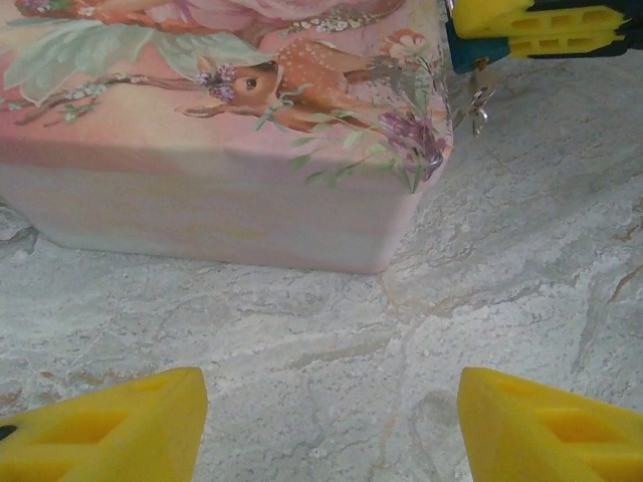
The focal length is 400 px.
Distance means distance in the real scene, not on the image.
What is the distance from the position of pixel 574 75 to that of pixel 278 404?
0.295 metres

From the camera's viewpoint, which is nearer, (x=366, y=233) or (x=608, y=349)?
(x=366, y=233)

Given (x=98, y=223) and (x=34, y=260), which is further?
(x=34, y=260)

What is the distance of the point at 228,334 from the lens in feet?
0.586

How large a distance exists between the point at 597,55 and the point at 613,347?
13.6cm

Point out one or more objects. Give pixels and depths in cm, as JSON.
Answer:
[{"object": "box", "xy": [221, 131], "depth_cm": 12.5}]

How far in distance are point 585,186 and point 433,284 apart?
0.393ft

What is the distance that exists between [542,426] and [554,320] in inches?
5.84

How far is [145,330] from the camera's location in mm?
177

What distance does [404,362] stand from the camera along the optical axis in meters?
0.178

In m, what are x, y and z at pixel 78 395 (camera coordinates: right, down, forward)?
(-0.104, 0.064, 0.163)

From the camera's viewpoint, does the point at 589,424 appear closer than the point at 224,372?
Yes

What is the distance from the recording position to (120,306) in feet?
0.595

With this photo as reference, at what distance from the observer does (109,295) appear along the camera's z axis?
18.3 centimetres

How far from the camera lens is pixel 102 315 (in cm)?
17.9

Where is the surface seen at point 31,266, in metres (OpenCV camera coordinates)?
(-0.142, 0.012, 0.188)

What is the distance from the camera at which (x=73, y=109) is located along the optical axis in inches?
4.92

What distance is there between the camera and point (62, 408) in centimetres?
7.0
